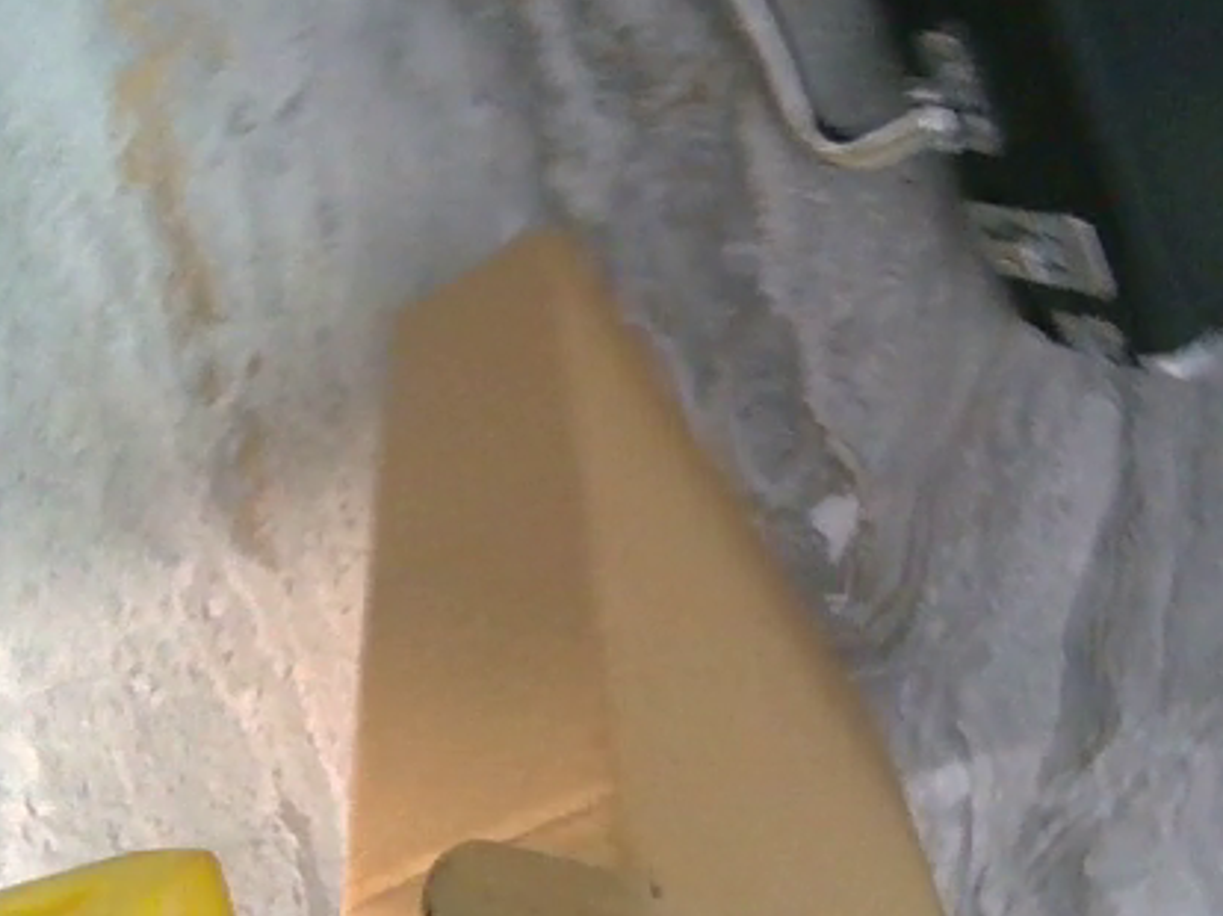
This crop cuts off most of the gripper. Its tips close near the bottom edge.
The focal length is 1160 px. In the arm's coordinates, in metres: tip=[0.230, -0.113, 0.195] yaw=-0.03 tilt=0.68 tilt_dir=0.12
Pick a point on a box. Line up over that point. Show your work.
Box: pixel (633, 740)
Going straight down, the gripper lands at: (171, 411)
Offset right in the picture: about 0.019 m
Offset up in the picture: about -0.015 m
Picture right, in the arm's axes = (cos(yaw), sin(yaw)) = (cos(-0.03), sin(-0.03)) = (1.000, -0.030)
Picture up, in the arm's axes = (-sin(yaw), cos(yaw)) = (0.030, 1.000)
Move = offset right * picture right + offset up * picture up = 0.019 * (1.000, -0.030) + (-0.015) * (0.030, 1.000) = (0.019, -0.016) m
New position = tip + move = (0.230, -0.113) + (0.019, -0.016) = (0.249, -0.129) m
Distance to move = sqrt(0.019^2 + (-0.016)^2) = 0.025 m
Lined up already (within 0.02 m)? 0.025 >= 0.02, so no
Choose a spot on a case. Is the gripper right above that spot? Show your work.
Case: pixel (1191, 4)
Going straight down, the gripper lands at: (171, 411)
Offset right in the picture: about 0.221 m
Offset up in the picture: about 0.075 m
Picture right, in the arm's axes = (cos(yaw), sin(yaw)) = (cos(-0.03), sin(-0.03)) = (1.000, -0.030)
Picture up, in the arm's axes = (-sin(yaw), cos(yaw)) = (0.030, 1.000)
Move = offset right * picture right + offset up * picture up = 0.221 * (1.000, -0.030) + 0.075 * (0.030, 1.000) = (0.223, 0.068) m
New position = tip + move = (0.230, -0.113) + (0.223, 0.068) = (0.453, -0.045) m
Distance to move = sqrt(0.223^2 + 0.068^2) = 0.233 m
Lined up (within 0.02 m)? 0.233 >= 0.02, so no
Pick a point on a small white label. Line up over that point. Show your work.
Small white label: pixel (1059, 252)
Going straight down, the gripper lands at: (171, 411)
Offset right in the picture: about 0.211 m
Offset up in the picture: about 0.014 m
Picture right, in the arm's axes = (cos(yaw), sin(yaw)) = (cos(-0.03), sin(-0.03)) = (1.000, -0.030)
Picture up, in the arm's axes = (-sin(yaw), cos(yaw)) = (0.030, 1.000)
Move = offset right * picture right + offset up * picture up = 0.211 * (1.000, -0.030) + 0.014 * (0.030, 1.000) = (0.211, 0.008) m
New position = tip + move = (0.230, -0.113) + (0.211, 0.008) = (0.441, -0.105) m
Distance to move = sqrt(0.211^2 + 0.008^2) = 0.211 m
Lined up already (within 0.02 m)? 0.211 >= 0.02, so no
